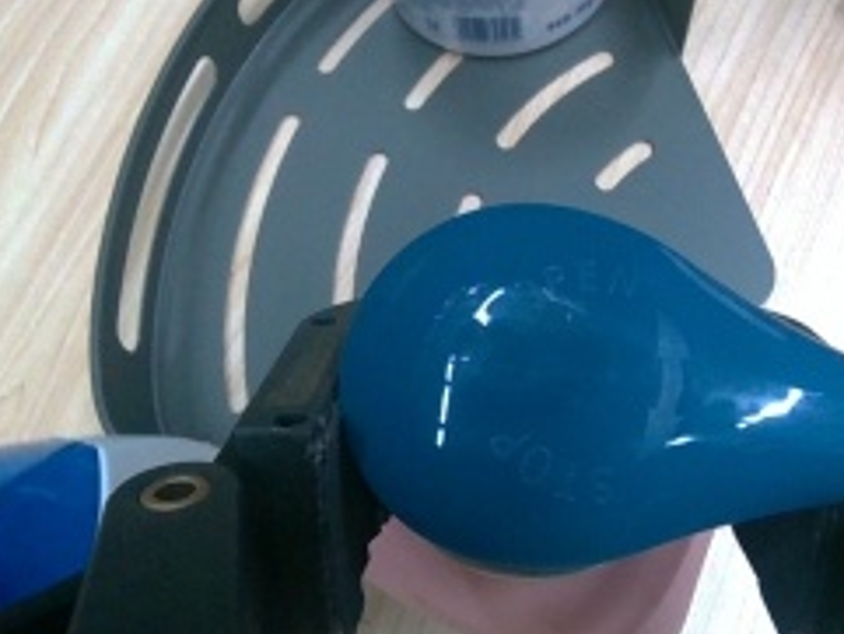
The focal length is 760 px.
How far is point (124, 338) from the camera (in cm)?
28.0
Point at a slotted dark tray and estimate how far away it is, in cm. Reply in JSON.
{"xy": [260, 99], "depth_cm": 29.9}
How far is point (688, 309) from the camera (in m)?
0.078
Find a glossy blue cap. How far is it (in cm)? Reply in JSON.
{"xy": [593, 415], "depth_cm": 7.5}
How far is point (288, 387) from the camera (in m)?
0.085
